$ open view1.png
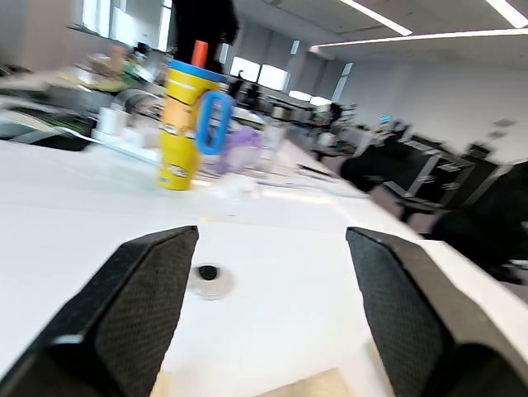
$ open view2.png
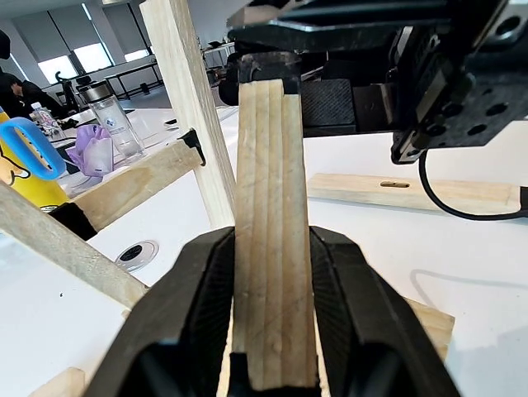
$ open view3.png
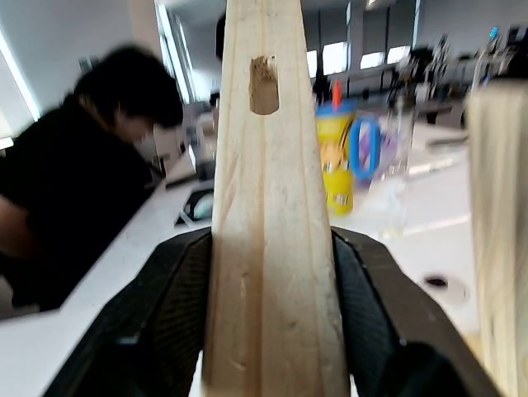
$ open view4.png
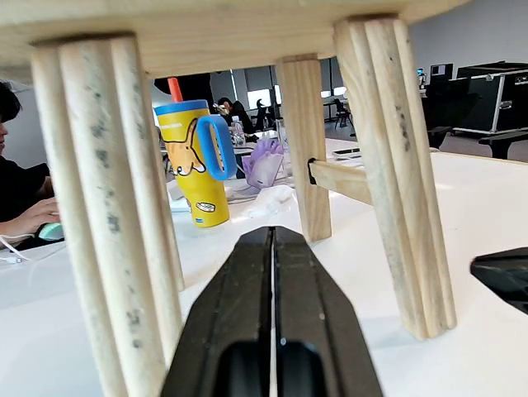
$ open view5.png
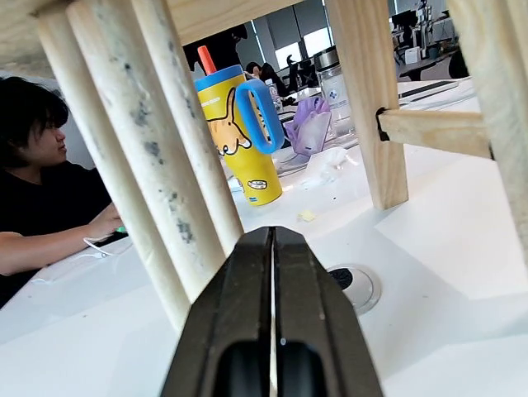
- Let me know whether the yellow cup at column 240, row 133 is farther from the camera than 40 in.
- no
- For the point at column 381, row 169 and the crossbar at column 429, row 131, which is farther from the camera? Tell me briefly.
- My answer is the point at column 381, row 169.
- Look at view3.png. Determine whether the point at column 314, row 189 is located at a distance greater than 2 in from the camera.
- yes
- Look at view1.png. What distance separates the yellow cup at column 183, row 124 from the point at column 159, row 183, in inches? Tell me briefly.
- Best guess: 5.0 in.
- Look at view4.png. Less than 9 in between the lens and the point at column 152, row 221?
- yes
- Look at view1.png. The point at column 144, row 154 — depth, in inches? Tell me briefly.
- Roughly 21.1 in.
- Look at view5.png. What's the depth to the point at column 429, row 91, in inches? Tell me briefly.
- Close to 25.3 in.
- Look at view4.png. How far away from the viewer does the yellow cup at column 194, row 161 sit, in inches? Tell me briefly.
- Close to 16.2 in.
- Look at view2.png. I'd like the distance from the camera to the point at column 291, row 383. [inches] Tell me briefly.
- About 2.9 in.
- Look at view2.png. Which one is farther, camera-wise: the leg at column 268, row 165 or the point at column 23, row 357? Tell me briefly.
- The farther one is the point at column 23, row 357.
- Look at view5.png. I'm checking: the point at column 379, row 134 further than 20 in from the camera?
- no
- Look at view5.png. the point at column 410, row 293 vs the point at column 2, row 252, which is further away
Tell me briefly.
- The point at column 2, row 252 is the more distant one.
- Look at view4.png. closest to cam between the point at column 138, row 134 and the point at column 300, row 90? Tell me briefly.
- I'd say the point at column 138, row 134.
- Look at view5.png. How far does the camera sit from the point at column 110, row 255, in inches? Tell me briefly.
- Approximately 20.0 in.
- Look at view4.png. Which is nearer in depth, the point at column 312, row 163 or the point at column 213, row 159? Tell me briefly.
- That's the point at column 312, row 163.
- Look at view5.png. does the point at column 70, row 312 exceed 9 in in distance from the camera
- yes
